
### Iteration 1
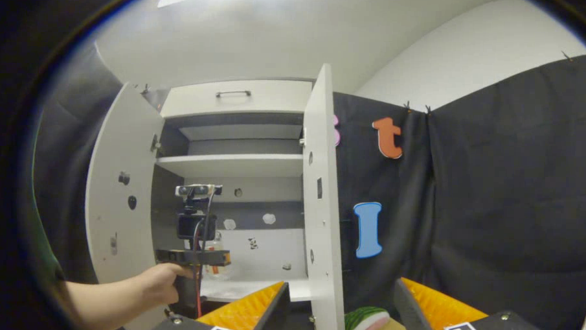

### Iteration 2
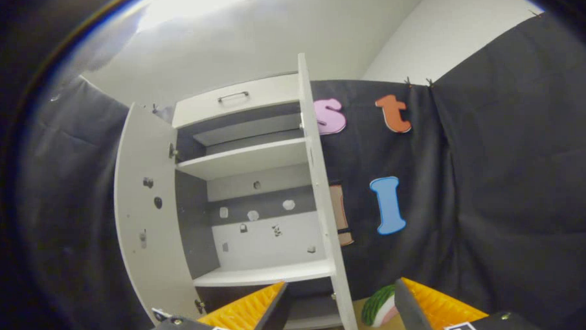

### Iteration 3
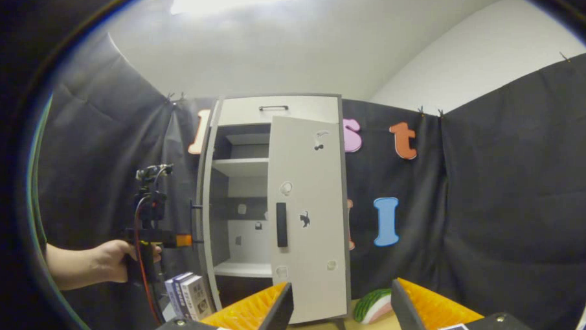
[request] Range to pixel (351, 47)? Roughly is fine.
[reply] Maybe 78 inches.
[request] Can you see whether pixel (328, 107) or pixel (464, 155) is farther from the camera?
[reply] Pixel (464, 155) is more distant.
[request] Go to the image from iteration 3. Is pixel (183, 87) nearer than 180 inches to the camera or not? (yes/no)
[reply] Yes
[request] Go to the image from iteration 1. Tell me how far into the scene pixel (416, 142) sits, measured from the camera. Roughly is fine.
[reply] About 46 inches.
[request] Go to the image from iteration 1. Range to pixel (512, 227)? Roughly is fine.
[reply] Maybe 20 inches.
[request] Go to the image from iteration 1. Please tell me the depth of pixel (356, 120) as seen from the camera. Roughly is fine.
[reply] The depth is 45 inches.
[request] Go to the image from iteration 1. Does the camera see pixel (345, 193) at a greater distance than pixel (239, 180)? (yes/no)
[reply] Yes
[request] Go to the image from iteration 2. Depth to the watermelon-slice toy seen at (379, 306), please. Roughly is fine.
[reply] 22 inches, roughly.
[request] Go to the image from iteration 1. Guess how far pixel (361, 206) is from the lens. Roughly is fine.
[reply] 39 inches, roughly.
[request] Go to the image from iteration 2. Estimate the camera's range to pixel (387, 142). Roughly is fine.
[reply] About 42 inches from the camera.
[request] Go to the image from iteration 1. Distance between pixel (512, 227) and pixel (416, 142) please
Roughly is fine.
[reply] My estimate is 33 inches.
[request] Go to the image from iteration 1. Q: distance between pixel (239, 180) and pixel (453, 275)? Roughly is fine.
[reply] Straight line: 50 inches.
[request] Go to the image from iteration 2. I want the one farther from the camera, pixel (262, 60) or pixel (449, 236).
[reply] It would be pixel (262, 60).
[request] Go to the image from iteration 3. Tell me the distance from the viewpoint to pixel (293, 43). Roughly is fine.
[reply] Approximately 79 inches.
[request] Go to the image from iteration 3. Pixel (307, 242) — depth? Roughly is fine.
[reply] It's 26 inches away.
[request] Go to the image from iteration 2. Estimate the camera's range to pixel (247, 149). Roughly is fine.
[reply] It's 26 inches away.
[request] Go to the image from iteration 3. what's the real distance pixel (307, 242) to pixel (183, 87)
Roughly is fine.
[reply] 116 inches or so.
